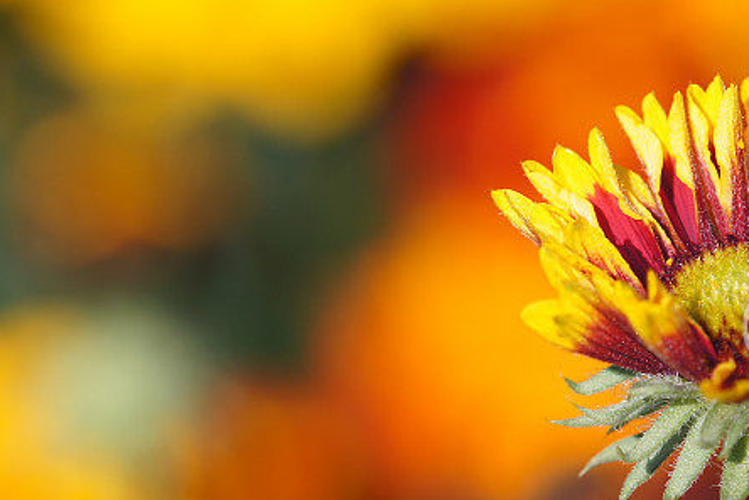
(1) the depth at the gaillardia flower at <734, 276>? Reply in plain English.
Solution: The gaillardia flower at <734, 276> is at a depth of 257 mm.
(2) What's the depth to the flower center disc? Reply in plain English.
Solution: In this image, the depth of the flower center disc is roughly 255 mm.
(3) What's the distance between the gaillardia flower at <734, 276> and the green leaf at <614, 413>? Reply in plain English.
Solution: The Euclidean distance from the gaillardia flower at <734, 276> to the green leaf at <614, 413> measures 22 mm.
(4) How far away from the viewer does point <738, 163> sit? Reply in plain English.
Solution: The distance from the camera to point <738, 163> is 255 mm.
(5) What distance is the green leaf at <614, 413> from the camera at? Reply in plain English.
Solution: The camera is separated from the green leaf at <614, 413> by 248 mm.
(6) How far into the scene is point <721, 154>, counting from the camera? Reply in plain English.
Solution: The estimated depth of point <721, 154> from the camera is 253 mm.
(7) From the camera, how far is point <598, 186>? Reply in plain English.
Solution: Along the camera's viewing axis, point <598, 186> is 248 mm out.
